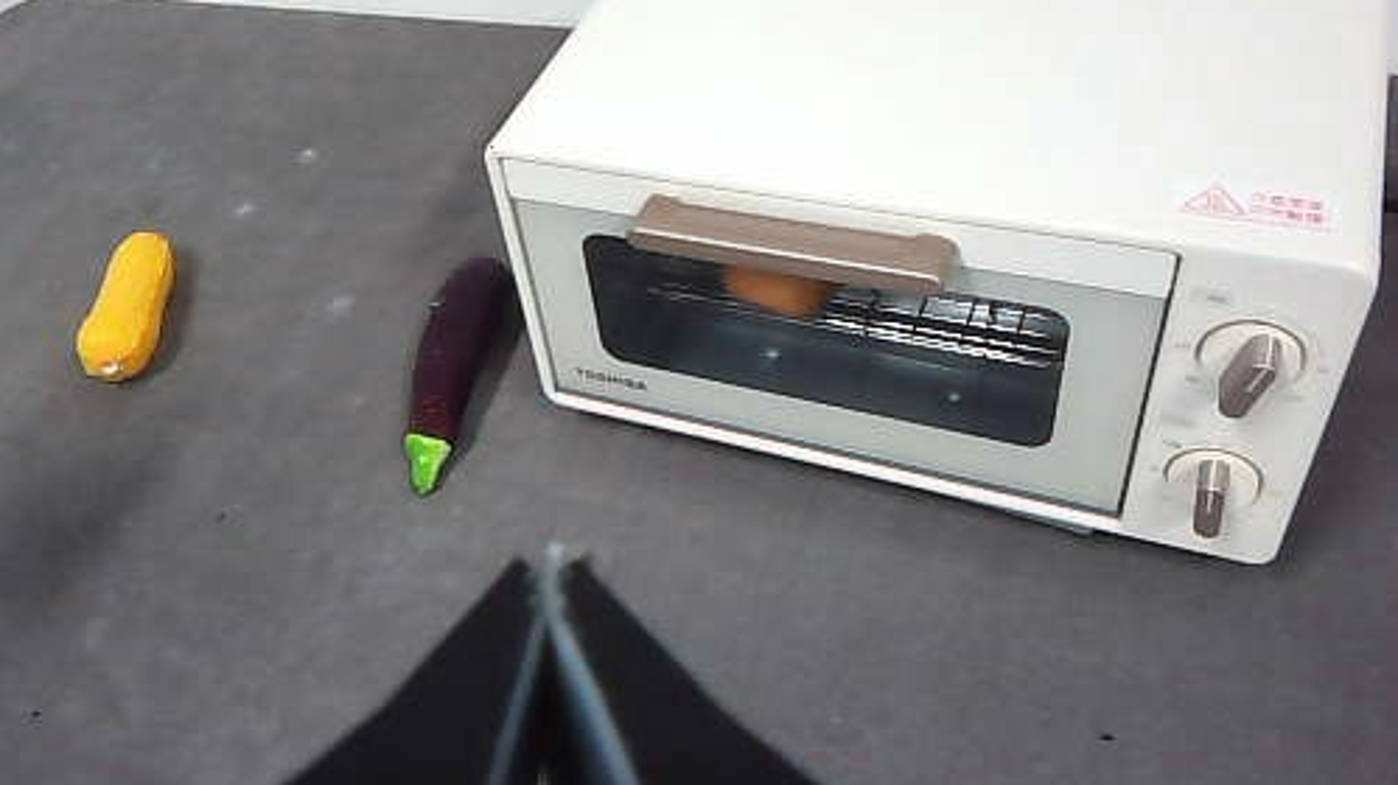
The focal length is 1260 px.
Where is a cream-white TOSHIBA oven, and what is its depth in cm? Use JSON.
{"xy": [1012, 234], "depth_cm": 49.7}
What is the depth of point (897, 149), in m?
0.54
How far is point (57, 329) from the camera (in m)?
0.84
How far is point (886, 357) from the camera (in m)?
0.58
